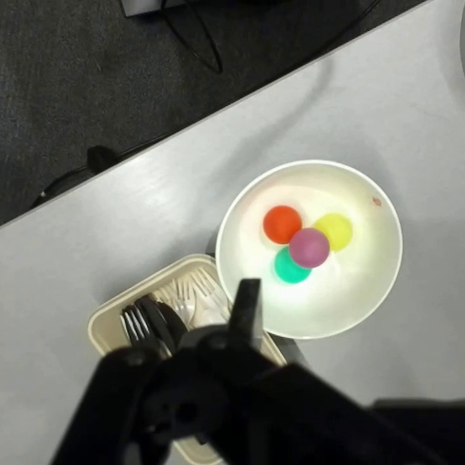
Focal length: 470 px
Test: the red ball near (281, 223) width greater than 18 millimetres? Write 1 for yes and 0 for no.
1
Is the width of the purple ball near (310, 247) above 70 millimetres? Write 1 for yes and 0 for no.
0
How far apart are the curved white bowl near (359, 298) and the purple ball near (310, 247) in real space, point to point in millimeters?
77 millimetres.
